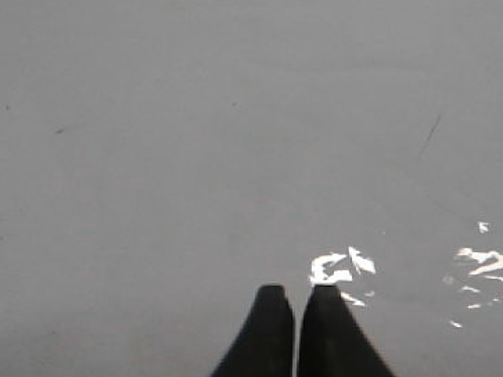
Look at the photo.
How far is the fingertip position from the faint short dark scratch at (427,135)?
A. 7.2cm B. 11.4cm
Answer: B. 11.4cm
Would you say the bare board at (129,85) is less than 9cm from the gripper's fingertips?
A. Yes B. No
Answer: B. No
